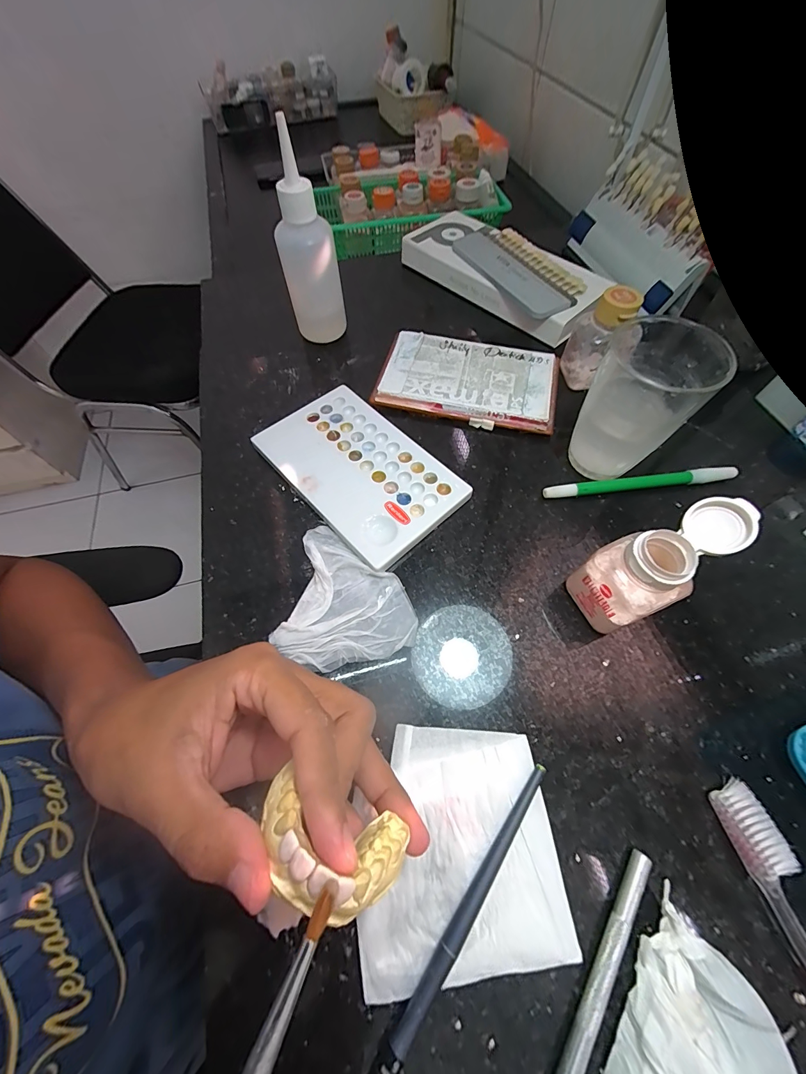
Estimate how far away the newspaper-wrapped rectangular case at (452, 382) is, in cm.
32.1
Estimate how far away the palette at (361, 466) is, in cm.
28.0
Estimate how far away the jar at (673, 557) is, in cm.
20.6
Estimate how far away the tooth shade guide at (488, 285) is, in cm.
38.0
